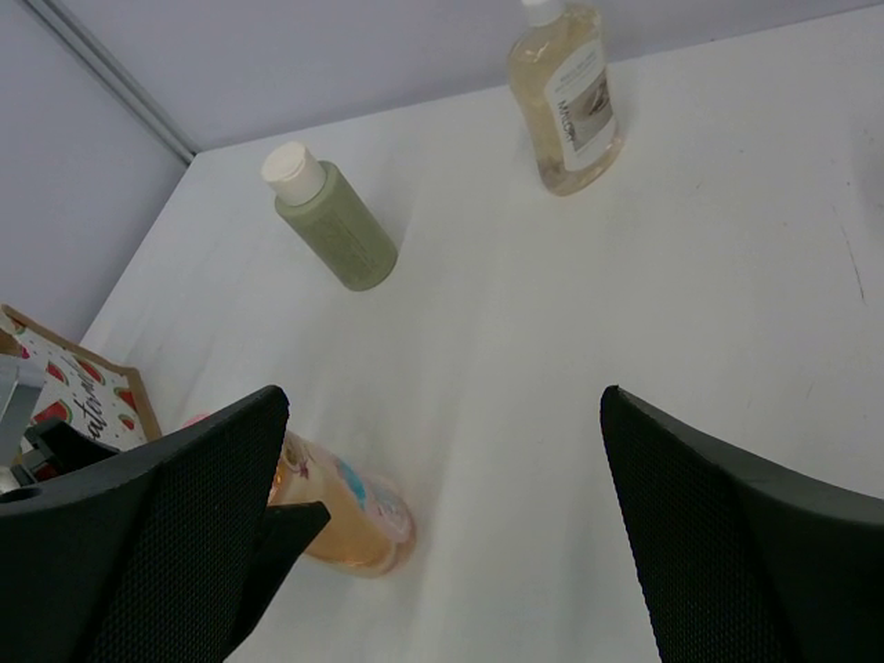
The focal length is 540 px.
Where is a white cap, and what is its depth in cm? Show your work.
Location: (293, 173)
Opposite edges: (274, 152), (314, 197)
Span in the image = √((314 - 274)² + (197 - 152)²) = 60 px
Real span ≈ 5.3 cm
Depth = focal length · real span / span in the image = 540 · 5.3 / 60 = 47.7 cm
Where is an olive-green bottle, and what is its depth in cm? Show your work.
Location: (318, 200)
Opposite edges: (272, 152), (386, 276)
Span in the image = √((386 - 272)² + (276 - 152)²) = 168 px
Real span ≈ 16.1 cm
Depth = focal length · real span / span in the image = 540 · 16.1 / 168 = 51.8 cm
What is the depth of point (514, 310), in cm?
48.1
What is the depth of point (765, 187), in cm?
44.7
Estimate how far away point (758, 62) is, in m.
0.522
